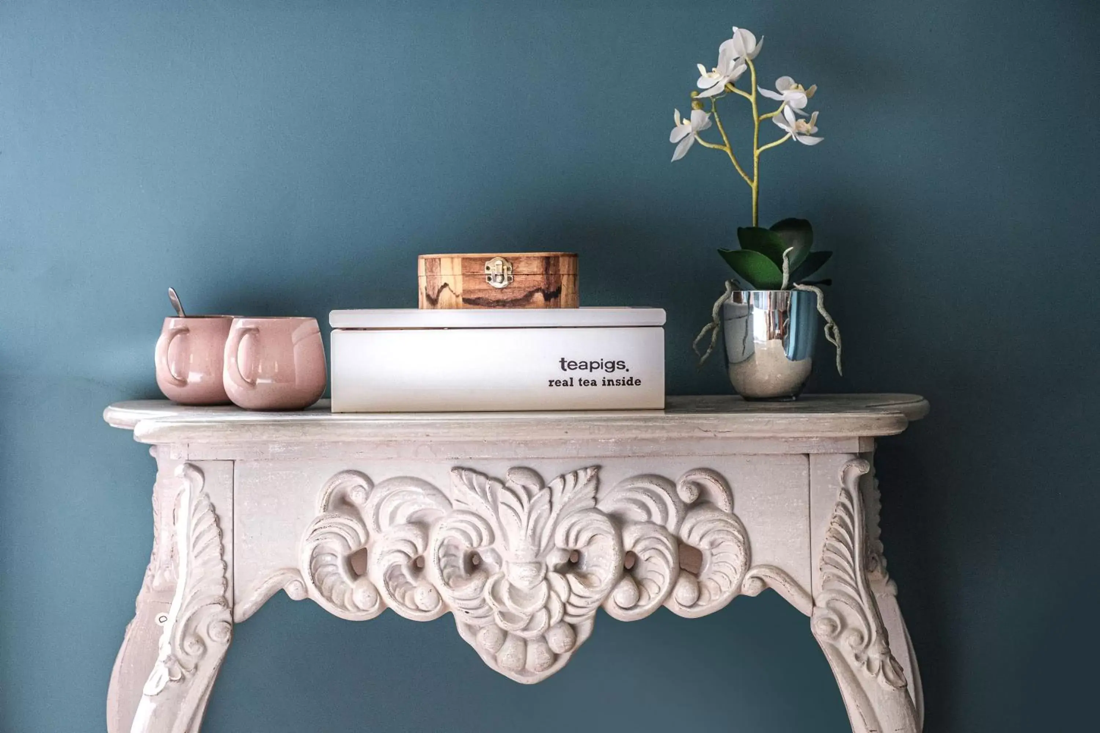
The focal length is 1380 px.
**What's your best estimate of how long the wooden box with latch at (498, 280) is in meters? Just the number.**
0.15

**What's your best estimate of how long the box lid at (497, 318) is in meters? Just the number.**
0.31

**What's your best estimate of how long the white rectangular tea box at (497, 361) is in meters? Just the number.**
0.30

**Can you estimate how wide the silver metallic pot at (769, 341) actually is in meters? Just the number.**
0.09

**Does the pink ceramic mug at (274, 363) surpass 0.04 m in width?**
Yep

